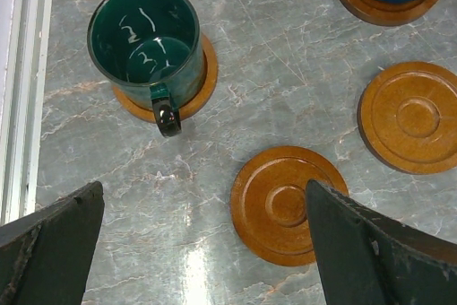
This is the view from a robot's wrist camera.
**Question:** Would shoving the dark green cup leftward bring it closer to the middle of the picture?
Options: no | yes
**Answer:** no

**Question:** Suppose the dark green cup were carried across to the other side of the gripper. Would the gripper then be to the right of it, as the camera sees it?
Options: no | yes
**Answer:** no

